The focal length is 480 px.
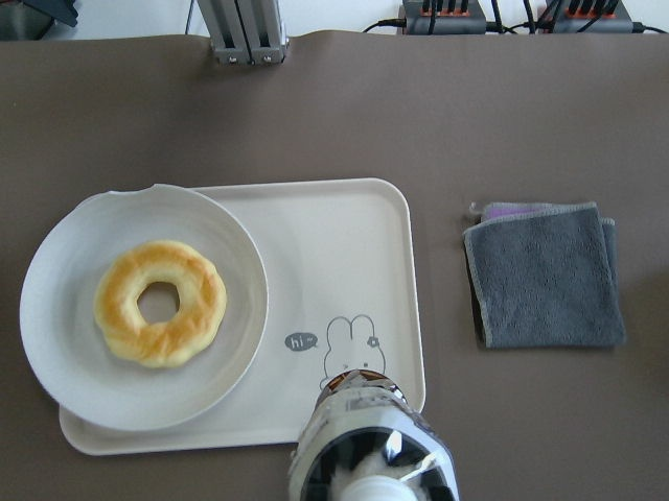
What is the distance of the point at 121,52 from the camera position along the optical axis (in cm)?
47.1

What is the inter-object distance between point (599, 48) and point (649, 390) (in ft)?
1.087

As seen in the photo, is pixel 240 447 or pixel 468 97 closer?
pixel 240 447

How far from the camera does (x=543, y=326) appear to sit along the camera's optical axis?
1.388ft

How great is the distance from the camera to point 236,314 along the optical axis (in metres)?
0.425

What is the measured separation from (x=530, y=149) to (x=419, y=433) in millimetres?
346

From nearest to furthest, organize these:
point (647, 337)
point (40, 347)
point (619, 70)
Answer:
point (40, 347) < point (647, 337) < point (619, 70)

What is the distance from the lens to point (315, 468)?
199 millimetres

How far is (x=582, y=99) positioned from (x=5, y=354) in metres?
0.584

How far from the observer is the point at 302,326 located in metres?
0.429

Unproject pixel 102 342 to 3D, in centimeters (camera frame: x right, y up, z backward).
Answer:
(-19.9, -8.0, -41.3)

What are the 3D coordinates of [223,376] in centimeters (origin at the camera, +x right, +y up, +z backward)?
(-9.5, -10.8, -40.8)

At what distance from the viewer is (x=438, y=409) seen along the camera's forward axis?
420 mm

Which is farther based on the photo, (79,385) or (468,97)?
(468,97)

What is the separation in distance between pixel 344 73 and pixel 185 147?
0.169 metres

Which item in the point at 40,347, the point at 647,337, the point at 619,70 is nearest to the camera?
the point at 40,347

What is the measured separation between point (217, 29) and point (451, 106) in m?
0.226

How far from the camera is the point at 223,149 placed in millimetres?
456

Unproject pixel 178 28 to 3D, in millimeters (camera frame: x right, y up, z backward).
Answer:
(-193, 271, -593)

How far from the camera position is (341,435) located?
20.1cm

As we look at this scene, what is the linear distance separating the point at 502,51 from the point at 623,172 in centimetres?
16.6

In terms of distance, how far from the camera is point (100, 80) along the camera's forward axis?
0.466 metres

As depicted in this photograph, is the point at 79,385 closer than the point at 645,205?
Yes
